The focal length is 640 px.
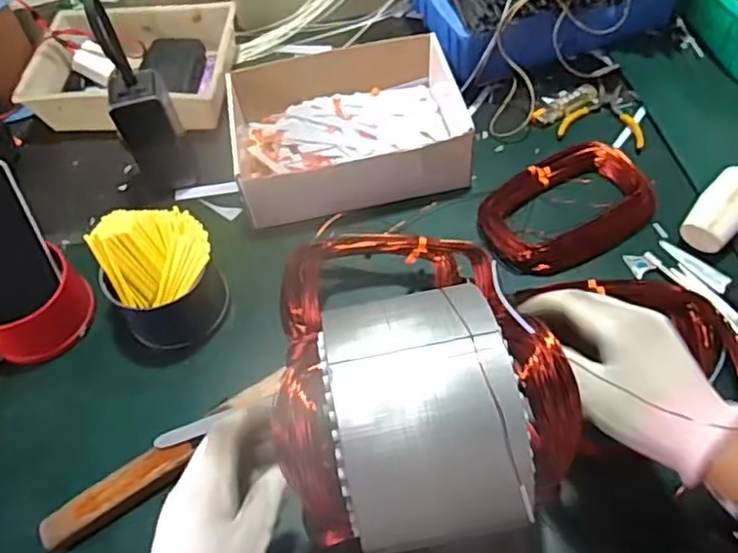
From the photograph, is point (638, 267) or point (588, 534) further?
point (638, 267)

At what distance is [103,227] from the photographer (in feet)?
1.90

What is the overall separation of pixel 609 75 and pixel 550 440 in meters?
0.57

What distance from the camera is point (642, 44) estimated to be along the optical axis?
0.80 meters

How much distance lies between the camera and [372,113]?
74.6 cm

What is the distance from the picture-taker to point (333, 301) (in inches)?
25.10

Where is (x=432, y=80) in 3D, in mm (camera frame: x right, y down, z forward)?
(77, -238, 778)

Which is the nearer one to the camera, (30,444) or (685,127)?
(30,444)

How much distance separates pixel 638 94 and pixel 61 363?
27.62 inches

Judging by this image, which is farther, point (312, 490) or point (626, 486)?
point (626, 486)

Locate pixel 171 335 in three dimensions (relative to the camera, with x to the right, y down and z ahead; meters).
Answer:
(-0.188, 0.056, 0.608)

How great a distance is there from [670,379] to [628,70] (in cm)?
51.6

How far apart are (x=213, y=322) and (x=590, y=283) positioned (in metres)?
0.36

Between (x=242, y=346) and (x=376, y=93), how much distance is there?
1.152ft

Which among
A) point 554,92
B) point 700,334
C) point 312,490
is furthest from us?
point 554,92

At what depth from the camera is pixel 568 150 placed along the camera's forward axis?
0.69m

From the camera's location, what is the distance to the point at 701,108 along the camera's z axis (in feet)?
2.41

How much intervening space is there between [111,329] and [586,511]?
47.1 cm

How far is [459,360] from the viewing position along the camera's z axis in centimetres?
36.2

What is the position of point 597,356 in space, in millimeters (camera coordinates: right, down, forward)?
(146, 52, 411)

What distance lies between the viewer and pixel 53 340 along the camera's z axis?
2.023 ft

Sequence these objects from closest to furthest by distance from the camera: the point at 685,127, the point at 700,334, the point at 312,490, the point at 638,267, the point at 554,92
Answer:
the point at 312,490
the point at 700,334
the point at 638,267
the point at 685,127
the point at 554,92

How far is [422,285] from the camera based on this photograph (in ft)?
2.09
